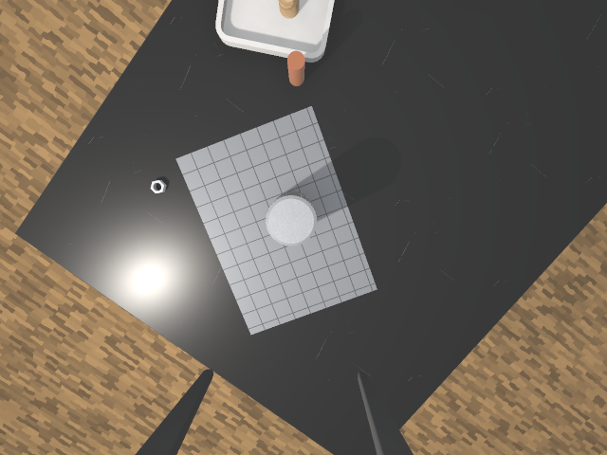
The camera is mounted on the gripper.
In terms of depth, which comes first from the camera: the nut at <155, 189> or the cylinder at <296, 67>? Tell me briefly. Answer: The cylinder is closer.
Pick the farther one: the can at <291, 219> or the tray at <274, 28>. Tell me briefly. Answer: The tray.
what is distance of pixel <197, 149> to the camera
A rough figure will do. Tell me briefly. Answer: It's 540 millimetres away.
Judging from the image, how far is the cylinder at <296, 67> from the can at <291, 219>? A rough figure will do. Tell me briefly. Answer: They're about 197 millimetres apart.
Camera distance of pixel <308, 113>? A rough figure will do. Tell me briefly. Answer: Its depth is about 533 millimetres.
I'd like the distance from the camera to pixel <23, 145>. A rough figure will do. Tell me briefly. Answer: Its depth is about 1417 millimetres.
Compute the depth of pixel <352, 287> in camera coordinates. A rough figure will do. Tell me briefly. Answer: Looks like 577 millimetres.
